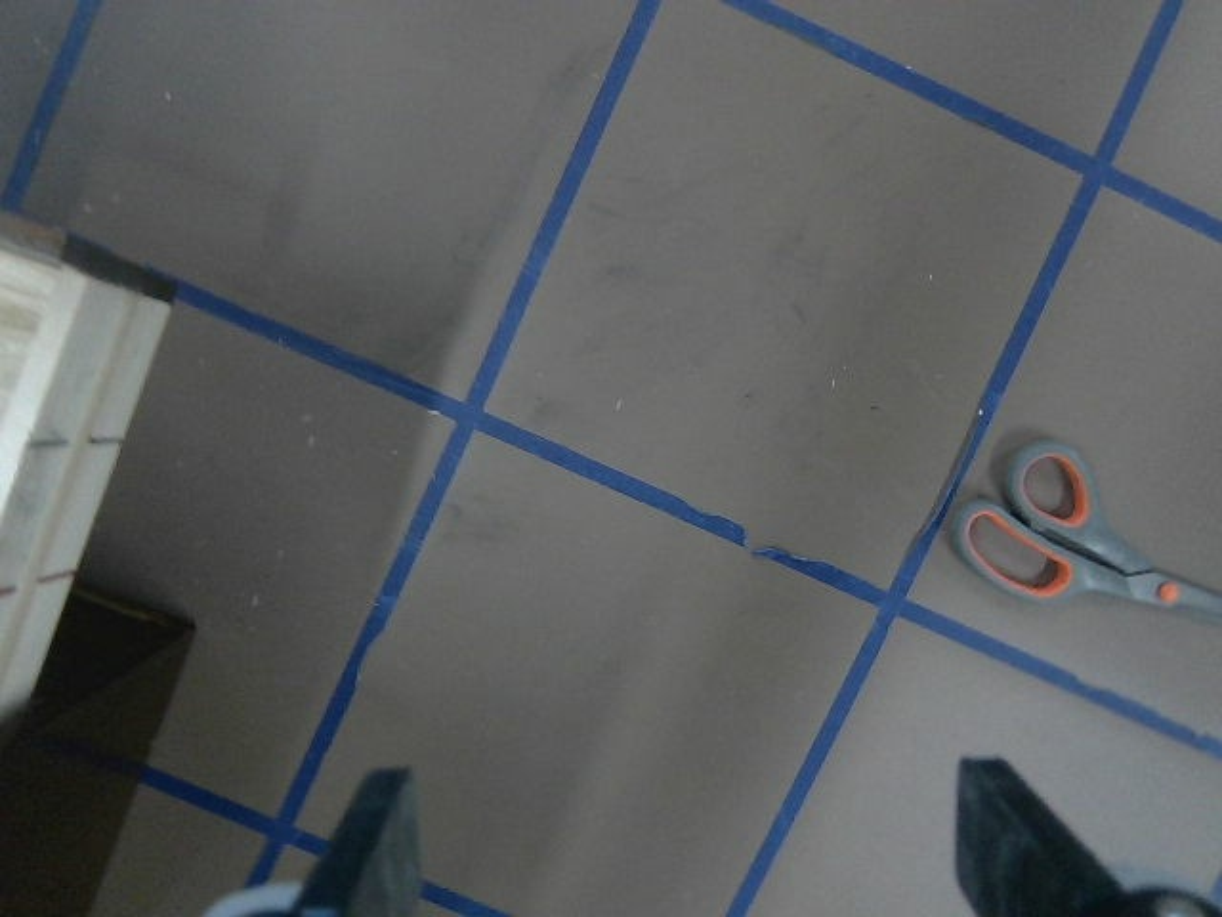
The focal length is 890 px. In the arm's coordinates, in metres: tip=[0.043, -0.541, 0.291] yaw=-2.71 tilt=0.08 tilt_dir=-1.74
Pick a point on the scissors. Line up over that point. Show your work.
Scissors: pixel (1089, 558)
Where the gripper would land: (618, 553)
Error right in the image ≈ 0.241 m
Error up in the image ≈ -0.009 m
Image right, in the arm's axes = (cos(yaw), sin(yaw)) = (cos(-2.71), sin(-2.71)) = (-0.908, -0.418)
Image up, in the arm's axes = (-sin(yaw), cos(yaw)) = (0.418, -0.908)
Move = error right * image right + error up * image up = 0.241 * (-0.908, -0.418) + (-0.009) * (0.418, -0.908) = (-0.223, -0.093) m
New position = tip + move = (0.043, -0.541) + (-0.223, -0.093) = (-0.180, -0.634) m
Distance to move = sqrt((-0.223)^2 + (-0.093)^2) = 0.242 m
Lined up already (within 0.02 m)? 0.242 >= 0.02, so no
